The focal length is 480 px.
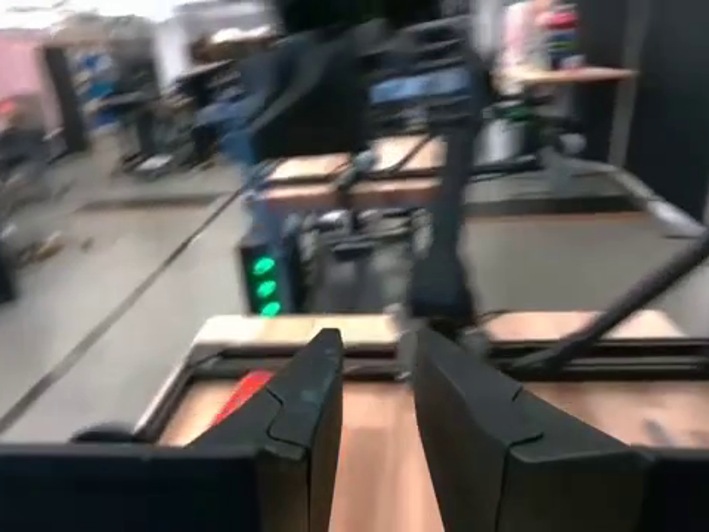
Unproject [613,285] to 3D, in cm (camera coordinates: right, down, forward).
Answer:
(143.8, 11.1, 269.4)

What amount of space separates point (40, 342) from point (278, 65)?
2.930 meters

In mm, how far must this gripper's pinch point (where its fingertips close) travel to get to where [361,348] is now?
619

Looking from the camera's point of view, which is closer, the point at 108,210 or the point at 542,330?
the point at 542,330

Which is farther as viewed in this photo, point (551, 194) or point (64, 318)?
point (551, 194)

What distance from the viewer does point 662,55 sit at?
331.6cm

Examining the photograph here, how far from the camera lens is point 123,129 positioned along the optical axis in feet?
17.216

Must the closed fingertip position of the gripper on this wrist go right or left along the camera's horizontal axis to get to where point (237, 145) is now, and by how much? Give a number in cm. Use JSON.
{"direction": "left", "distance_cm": 6.1}

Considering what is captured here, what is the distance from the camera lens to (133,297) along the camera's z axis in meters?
2.990

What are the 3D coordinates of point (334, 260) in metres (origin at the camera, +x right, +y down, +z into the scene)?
(-0.122, -0.031, 2.840)

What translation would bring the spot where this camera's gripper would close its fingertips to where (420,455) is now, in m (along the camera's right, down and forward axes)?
(0.068, 0.197, 0.436)

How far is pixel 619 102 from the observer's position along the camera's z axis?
373.0cm

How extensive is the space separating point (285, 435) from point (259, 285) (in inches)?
88.99

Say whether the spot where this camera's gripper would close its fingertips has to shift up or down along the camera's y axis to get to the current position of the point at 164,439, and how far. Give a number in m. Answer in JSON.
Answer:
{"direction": "down", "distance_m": 0.198}

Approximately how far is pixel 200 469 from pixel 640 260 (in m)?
3.400

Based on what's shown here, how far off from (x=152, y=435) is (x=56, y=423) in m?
1.784

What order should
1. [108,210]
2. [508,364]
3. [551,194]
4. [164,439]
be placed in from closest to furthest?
[164,439], [508,364], [551,194], [108,210]

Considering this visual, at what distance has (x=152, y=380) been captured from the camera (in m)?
2.209

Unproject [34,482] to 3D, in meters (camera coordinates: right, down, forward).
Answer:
(-0.023, 0.016, 0.033)

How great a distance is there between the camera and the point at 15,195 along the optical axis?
4.580m

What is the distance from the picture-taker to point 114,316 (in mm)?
2786

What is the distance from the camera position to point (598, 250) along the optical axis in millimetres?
3126

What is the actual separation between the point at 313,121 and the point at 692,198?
12.623 feet

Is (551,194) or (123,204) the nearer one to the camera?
(551,194)

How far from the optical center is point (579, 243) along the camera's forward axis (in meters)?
3.246

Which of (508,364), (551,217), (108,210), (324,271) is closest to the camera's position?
(508,364)

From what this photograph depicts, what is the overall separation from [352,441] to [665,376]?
0.417m
